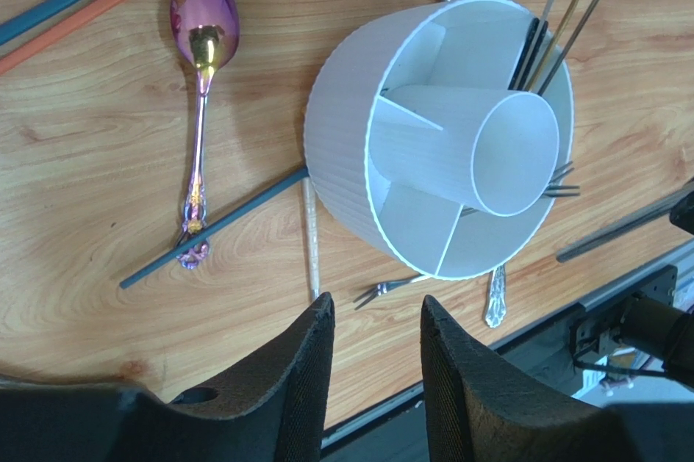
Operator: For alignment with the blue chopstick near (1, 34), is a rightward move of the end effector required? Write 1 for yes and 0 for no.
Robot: 0
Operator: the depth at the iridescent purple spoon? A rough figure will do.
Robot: Roughly 10 in
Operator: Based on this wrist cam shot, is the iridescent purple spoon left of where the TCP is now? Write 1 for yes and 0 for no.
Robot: 1
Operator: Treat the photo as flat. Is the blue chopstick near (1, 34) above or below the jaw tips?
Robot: Above
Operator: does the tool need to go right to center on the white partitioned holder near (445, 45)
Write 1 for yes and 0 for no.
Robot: 1
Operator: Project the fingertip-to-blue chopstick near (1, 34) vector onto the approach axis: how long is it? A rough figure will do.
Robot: Roughly 5 in
